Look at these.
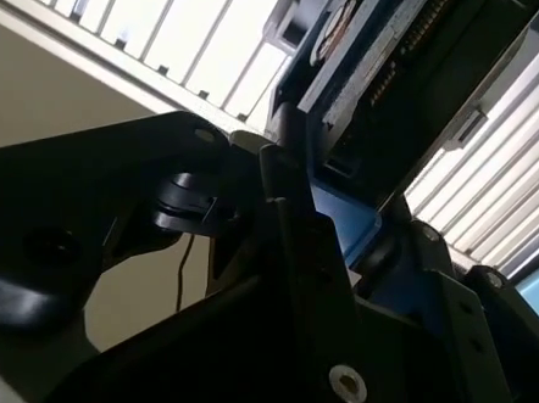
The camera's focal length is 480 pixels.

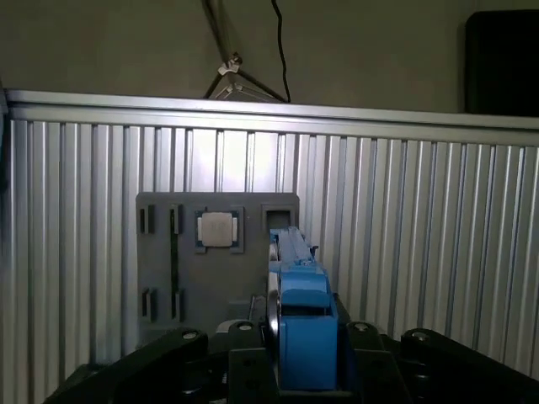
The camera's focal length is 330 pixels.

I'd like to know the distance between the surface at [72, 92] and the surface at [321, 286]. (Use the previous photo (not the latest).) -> Somewhere around 1.375 m.
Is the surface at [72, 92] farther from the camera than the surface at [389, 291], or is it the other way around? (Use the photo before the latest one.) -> Looks like the surface at [72, 92].
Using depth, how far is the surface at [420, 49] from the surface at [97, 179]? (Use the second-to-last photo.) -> Somewhere around 0.084 m.
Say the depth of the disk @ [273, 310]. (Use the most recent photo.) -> Somewhere near 0.134 m.
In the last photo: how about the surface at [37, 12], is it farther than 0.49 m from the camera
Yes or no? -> Yes.
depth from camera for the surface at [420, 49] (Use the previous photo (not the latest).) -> It's 0.120 m away.
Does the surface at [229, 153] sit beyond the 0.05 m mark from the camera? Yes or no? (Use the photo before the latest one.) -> Yes.
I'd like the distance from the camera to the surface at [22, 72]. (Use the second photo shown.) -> That's 1.188 m.
